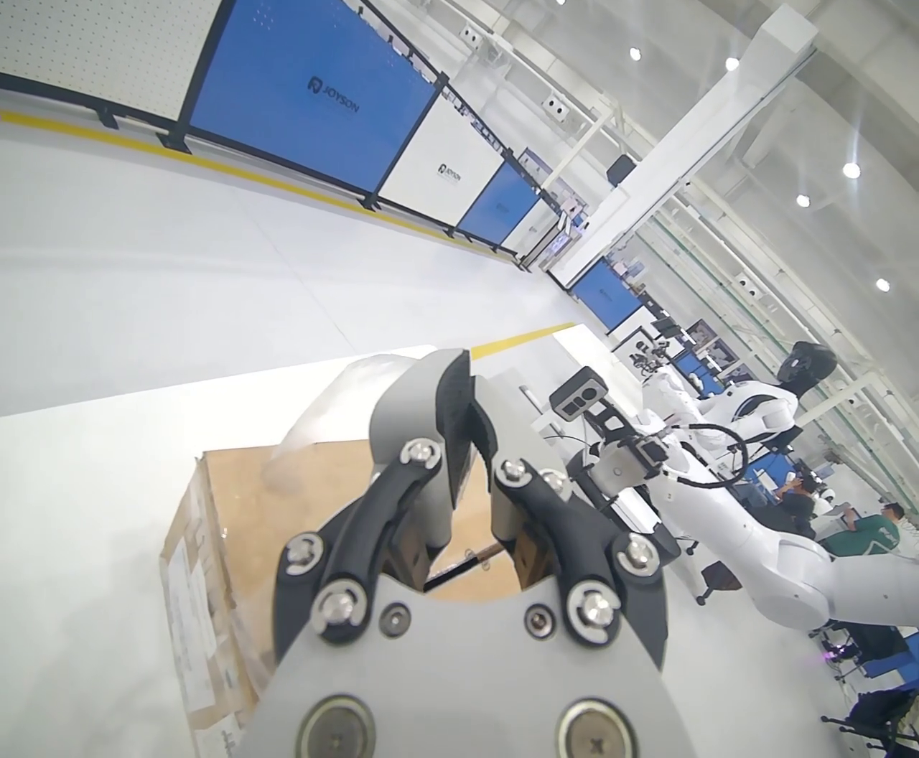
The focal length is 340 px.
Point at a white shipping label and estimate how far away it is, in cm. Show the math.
Pixel: (187, 627)
Edges: (172, 555), (200, 708)
Apparent size = √((200 - 172)² + (708 - 555)²) = 156 px
Actual size ≈ 9.7 cm
Depth = focal length × actual size / apparent size = 340 × 9.7 / 156 = 21.1 cm
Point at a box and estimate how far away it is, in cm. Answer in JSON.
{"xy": [231, 530], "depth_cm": 17.9}
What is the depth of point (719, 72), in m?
5.50
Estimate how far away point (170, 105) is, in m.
1.60
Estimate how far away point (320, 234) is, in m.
2.22
